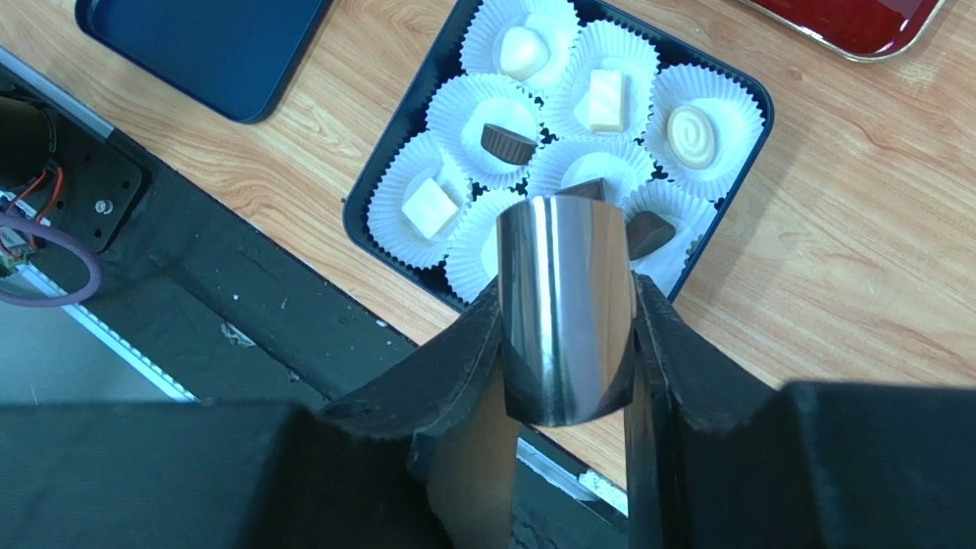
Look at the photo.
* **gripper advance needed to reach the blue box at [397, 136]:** 18.3 cm
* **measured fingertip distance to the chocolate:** 23.9 cm
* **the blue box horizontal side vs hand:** left
